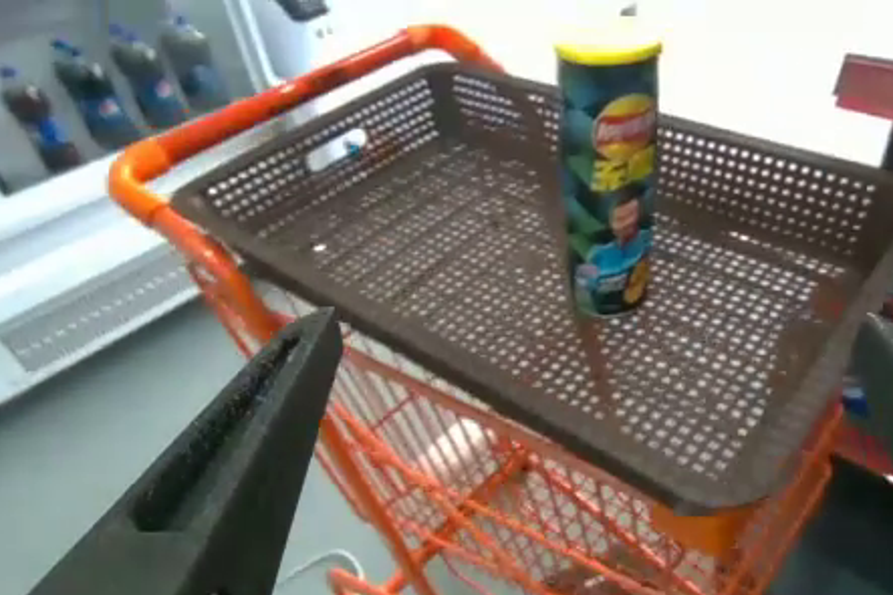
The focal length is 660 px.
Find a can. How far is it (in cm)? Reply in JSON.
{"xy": [609, 57], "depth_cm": 38.2}
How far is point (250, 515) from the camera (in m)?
0.090
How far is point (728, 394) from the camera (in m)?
0.477
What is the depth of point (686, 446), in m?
0.450
